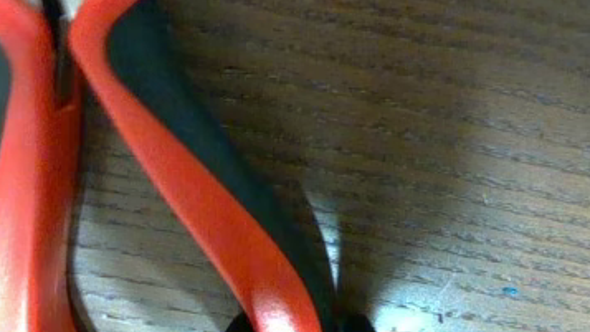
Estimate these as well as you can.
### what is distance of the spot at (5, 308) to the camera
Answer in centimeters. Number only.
8.1

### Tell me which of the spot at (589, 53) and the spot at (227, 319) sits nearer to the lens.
spot at (589, 53)

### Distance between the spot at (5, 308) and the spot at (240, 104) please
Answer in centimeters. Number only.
4.7

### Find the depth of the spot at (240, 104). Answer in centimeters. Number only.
7.8

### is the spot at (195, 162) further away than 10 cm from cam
no

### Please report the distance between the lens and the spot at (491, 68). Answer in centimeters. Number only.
7.5

